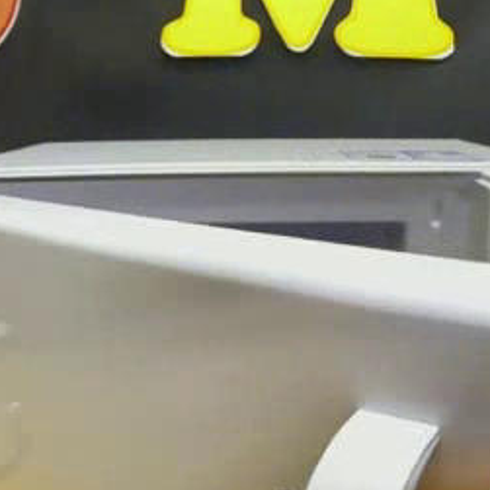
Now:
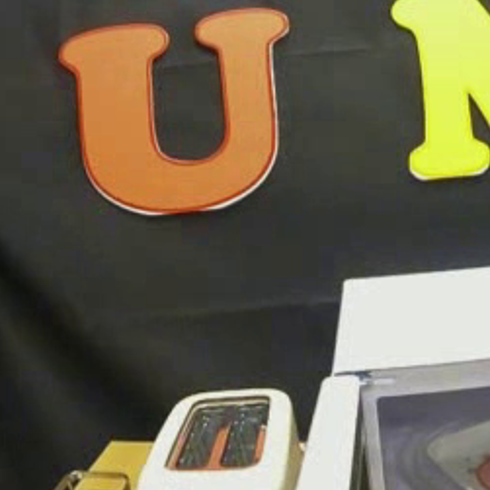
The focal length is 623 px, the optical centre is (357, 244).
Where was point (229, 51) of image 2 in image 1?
out of view
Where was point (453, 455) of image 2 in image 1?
hidden
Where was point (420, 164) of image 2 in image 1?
[175, 39]
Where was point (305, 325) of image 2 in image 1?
hidden
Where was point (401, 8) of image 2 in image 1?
out of view
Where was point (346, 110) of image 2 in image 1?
out of view
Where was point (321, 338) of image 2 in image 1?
hidden
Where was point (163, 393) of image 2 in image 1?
out of view
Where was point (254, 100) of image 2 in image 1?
out of view
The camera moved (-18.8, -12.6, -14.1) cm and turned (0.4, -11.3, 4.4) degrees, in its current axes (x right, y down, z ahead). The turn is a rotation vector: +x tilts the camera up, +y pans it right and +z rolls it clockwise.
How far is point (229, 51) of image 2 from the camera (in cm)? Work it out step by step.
Same point in image 1: out of view, so can't triangulate
Depth ≈ 80.9 cm
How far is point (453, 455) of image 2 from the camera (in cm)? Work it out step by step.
Same point in image 1: hidden, so can't triangulate
Depth ≈ 63.0 cm
